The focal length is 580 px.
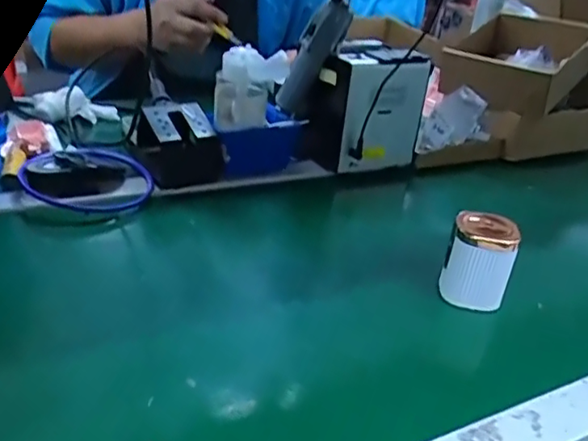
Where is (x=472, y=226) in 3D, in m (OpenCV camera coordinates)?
(0.156, 0.005, 0.508)

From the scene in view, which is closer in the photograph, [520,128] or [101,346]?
[101,346]

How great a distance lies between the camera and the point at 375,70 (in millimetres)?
668

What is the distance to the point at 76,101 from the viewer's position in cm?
81.4

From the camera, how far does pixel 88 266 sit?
2.150 feet

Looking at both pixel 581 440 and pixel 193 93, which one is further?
pixel 193 93

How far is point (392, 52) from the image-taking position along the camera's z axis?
0.722m

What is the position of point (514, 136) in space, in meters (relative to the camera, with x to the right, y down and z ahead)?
(0.332, -0.127, 0.868)

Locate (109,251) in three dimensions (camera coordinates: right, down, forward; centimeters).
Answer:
(-20.8, 3.5, 65.2)

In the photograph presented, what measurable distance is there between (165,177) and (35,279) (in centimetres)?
18.5

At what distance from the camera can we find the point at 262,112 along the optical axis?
692mm

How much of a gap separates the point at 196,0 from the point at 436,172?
18.35 inches

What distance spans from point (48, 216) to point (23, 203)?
0.032 m

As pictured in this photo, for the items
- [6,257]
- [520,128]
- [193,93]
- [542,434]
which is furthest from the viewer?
[193,93]

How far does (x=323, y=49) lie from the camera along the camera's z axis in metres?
0.674

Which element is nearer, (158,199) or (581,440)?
(581,440)

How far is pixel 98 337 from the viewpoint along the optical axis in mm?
680

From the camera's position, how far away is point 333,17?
63.3cm

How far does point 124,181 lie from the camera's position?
2.208ft

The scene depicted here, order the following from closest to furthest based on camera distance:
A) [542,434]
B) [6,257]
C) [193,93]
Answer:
[542,434]
[6,257]
[193,93]

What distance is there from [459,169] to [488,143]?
0.069 meters

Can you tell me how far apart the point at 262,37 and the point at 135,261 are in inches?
25.55

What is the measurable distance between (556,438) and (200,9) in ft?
2.596
